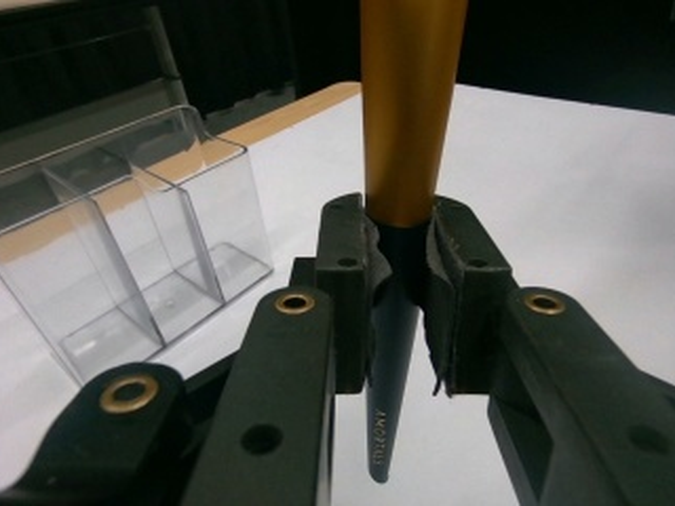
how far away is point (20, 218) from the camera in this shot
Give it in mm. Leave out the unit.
224

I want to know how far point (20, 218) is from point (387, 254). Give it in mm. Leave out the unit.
201

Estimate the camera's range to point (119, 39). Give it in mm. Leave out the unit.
1639

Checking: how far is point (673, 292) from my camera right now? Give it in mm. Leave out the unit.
251

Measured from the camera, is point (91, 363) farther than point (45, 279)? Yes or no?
Yes

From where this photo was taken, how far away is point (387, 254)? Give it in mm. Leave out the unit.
106

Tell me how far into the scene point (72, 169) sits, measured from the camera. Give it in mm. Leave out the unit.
245

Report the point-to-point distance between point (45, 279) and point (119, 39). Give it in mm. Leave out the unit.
1749

